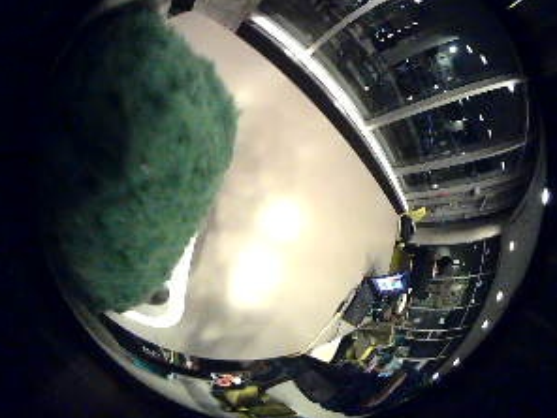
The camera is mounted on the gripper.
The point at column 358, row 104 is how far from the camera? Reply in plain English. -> The z-distance from the camera to the point at column 358, row 104 is 136.0 cm.
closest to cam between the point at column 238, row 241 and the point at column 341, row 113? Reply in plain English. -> Weighing the point at column 238, row 241 against the point at column 341, row 113 for camera distance, the nearer is the point at column 238, row 241.
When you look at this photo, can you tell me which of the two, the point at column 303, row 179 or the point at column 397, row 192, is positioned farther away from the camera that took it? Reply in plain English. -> Ranking the point at column 303, row 179 and the point at column 397, row 192 by depth, the farther comes out as the point at column 397, row 192.
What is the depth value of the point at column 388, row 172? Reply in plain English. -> By my estimate, the point at column 388, row 172 is 186.0 cm from the camera.
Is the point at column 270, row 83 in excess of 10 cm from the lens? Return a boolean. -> True
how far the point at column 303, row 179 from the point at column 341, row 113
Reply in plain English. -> Taking depth into account, the point at column 303, row 179 and the point at column 341, row 113 are 122.4 cm apart.
